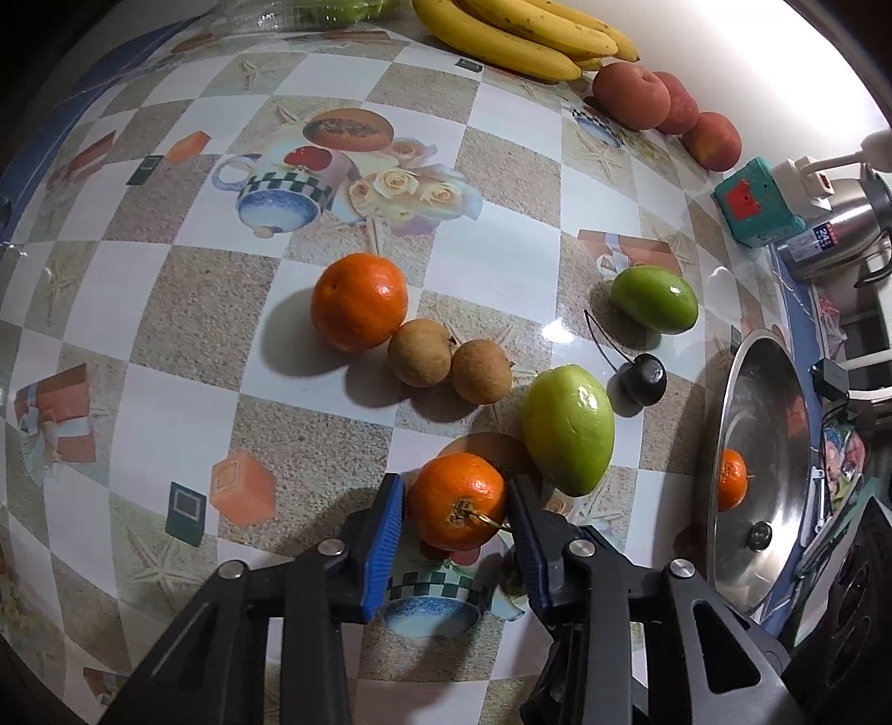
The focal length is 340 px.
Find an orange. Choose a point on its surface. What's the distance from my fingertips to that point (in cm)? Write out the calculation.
Where the fingertips would meet: pixel (451, 482), depth: about 13.1 cm
Orange: pixel (360, 295), depth: about 10.8 cm
Forward = object depth - fingertip depth = 10.8 - 13.1 = -2.3 cm
Right of the fingertips: about -3.0 cm
Down from the fingertips: about -6.7 cm
Distance = sqrt(forward^2 + right^2 + down^2) = sqrt((-2.3)^2 + (-3.0)^2 + (-6.7)^2) = 7.7 cm
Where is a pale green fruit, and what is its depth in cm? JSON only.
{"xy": [565, 411], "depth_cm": 12.0}
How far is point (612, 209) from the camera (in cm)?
18.6
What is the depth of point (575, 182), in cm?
18.0
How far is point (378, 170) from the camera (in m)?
0.15
